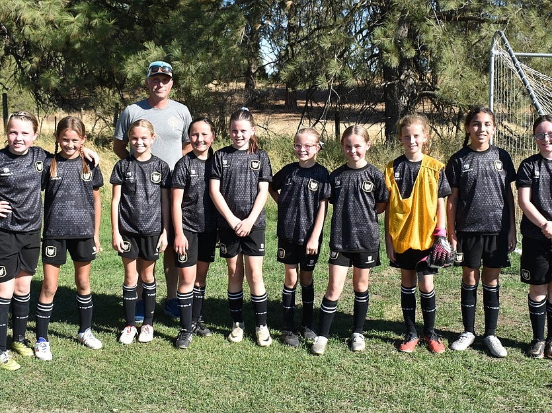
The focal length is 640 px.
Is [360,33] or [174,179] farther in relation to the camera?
[360,33]

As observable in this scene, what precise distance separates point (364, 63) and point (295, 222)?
6578mm

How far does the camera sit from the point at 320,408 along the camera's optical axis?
347 cm

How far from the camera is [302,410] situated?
3.46 meters

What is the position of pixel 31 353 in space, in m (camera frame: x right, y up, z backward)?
(-1.60, -0.97, -4.18)

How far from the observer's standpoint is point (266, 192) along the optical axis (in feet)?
14.1

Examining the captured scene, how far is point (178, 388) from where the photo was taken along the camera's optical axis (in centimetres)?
372

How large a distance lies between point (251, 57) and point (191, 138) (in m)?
7.16

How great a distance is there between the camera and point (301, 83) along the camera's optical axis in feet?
34.7

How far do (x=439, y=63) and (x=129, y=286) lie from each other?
6.99 metres

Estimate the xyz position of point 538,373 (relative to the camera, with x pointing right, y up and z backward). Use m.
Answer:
(1.60, -1.02, -3.93)

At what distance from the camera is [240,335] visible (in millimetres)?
4541

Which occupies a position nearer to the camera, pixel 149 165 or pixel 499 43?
pixel 149 165

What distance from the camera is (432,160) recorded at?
13.8 feet

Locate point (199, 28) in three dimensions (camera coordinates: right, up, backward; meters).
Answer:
(-1.28, 2.99, -10.69)

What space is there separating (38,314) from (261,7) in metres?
7.78

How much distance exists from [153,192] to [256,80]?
25.1ft

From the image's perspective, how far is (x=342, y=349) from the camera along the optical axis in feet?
14.3

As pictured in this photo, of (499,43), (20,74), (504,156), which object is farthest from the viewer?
(20,74)

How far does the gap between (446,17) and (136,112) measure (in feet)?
25.2

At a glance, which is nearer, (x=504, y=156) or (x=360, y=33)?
(x=504, y=156)

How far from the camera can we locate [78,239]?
418cm

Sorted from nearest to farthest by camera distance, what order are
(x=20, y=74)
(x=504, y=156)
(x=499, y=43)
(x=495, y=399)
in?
(x=495, y=399) → (x=504, y=156) → (x=499, y=43) → (x=20, y=74)
